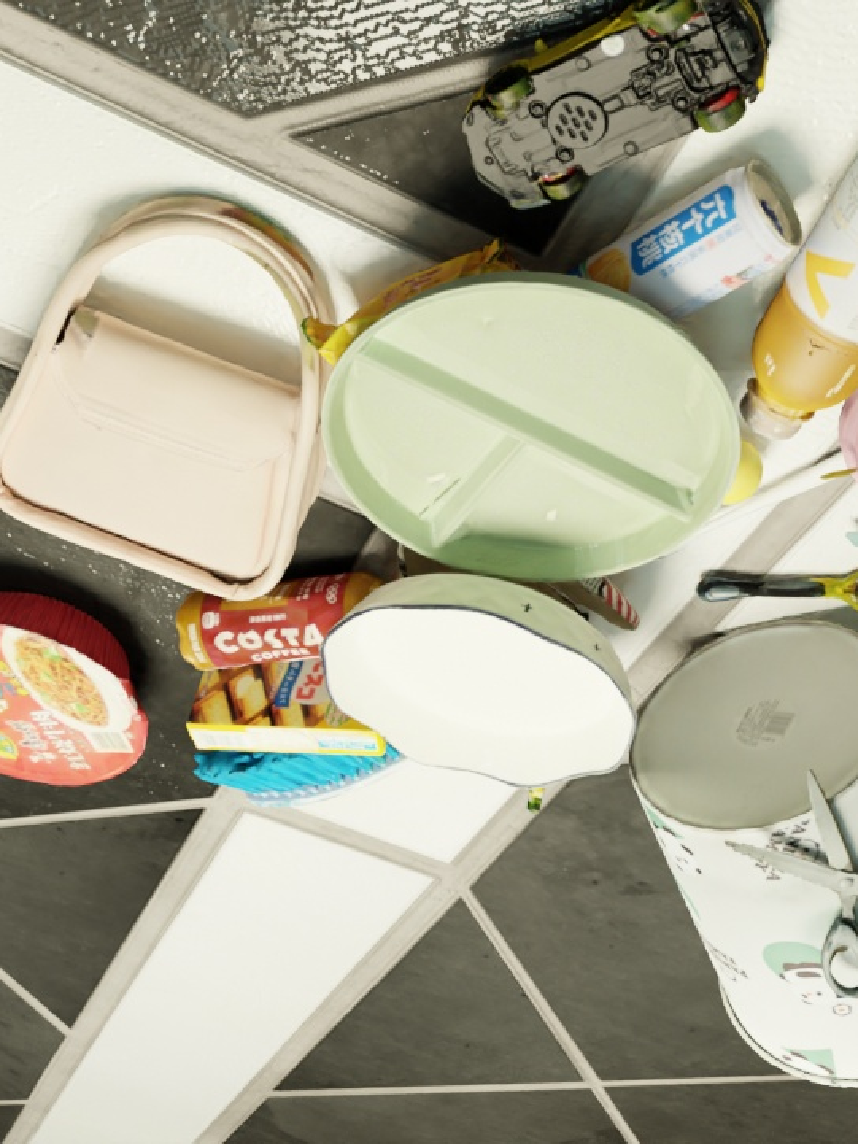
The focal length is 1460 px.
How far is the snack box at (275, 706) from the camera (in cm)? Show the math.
Edges: (186, 729), (380, 735)
Real size ≈ 13.9 cm
Apparent size = √((380 − 186)² + (735 − 729)²) = 194 px
Distance from the camera = focal length × real size / apparent size = 1460 × 13.9 / 194 = 104.6 cm
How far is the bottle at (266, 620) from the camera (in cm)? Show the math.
Edges: (178, 609), (383, 583)
Real size ≈ 14.2 cm
Apparent size = √((383 − 178)² + (609 − 583)²) = 207 px
Distance from the camera = focal length × real size / apparent size = 1460 × 14.2 / 207 = 100.2 cm
